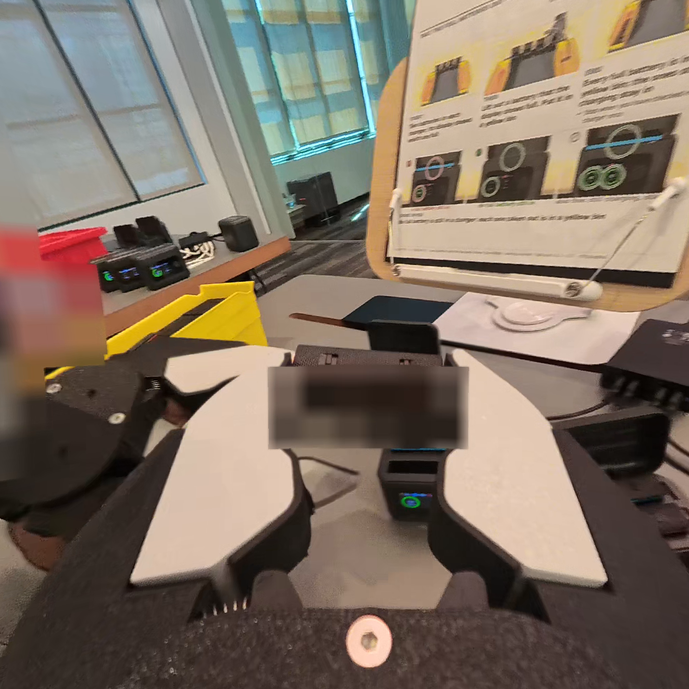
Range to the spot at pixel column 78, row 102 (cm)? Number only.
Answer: 348.0
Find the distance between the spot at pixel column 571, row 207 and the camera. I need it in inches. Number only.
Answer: 12.1
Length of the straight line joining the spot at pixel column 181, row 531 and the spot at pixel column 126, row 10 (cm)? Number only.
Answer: 489.1
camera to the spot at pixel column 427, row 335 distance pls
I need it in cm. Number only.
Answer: 34.7
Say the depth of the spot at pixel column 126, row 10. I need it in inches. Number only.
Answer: 142.8
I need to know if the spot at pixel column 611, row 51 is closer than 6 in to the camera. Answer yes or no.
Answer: no
